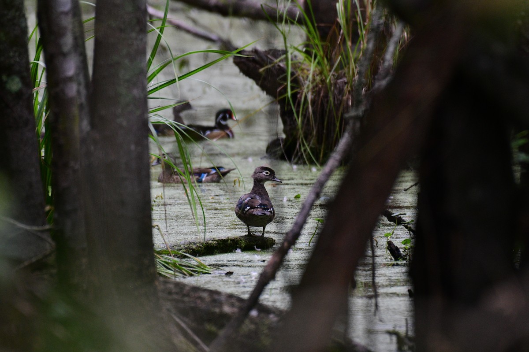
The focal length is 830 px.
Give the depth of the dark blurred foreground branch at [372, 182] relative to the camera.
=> 6.3 feet
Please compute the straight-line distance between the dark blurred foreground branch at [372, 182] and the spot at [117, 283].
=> 2.4 feet
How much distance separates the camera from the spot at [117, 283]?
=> 7.1 feet
